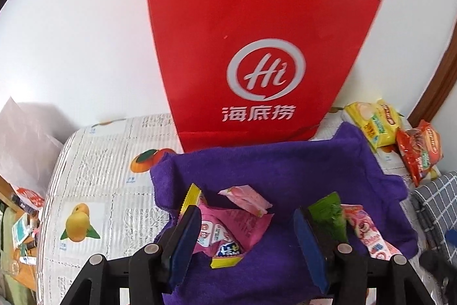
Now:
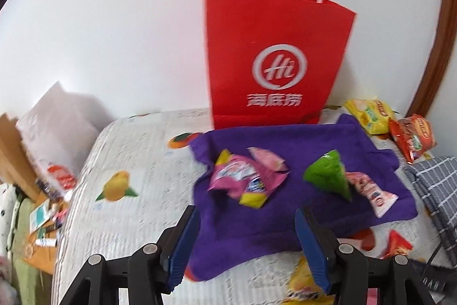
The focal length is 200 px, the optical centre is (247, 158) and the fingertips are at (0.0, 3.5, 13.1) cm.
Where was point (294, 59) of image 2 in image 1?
[287, 61]
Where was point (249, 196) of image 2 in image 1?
[222, 260]
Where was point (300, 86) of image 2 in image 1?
[294, 96]
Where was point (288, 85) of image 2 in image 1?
[277, 95]
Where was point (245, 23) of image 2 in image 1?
[214, 9]
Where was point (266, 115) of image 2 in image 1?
[247, 130]
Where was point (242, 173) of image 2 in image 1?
[210, 238]
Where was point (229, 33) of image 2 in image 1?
[188, 25]
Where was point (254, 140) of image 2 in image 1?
[231, 166]
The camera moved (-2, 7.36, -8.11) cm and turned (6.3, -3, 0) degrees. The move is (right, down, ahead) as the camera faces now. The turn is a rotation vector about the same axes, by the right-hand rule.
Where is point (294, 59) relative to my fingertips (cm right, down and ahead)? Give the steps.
In image 1: (287, 61)
Lens distortion: too large to triangulate
Depth by eye ≈ 27.8 cm
Right of the camera ≈ 7.4 cm
Down from the camera ≈ -15.4 cm
From the fingertips = (right, down, depth) - fingertips = (7.4, -15.4, 27.8) - (0.0, 3.5, 13.1) = (7.4, -18.9, 14.7) cm
If I closed now, would that point be between the fingertips? no
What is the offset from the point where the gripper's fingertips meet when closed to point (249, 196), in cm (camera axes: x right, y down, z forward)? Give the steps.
In image 1: (222, 260)
Lens distortion: too large to triangulate
Depth by eye ≈ 25.1 cm
Right of the camera = (x - centre x) · depth / focal length = (249 - 247) · 25.1 / 200 = 0.3 cm
Down from the camera = (y - centre y) · depth / focal length = (196 - 158) · 25.1 / 200 = 4.8 cm
From the fingertips = (right, down, depth) - fingertips = (0.3, 4.8, 25.1) - (0.0, 3.5, 13.1) = (0.3, 1.3, 12.0) cm
If I closed now, would that point be between the fingertips? no
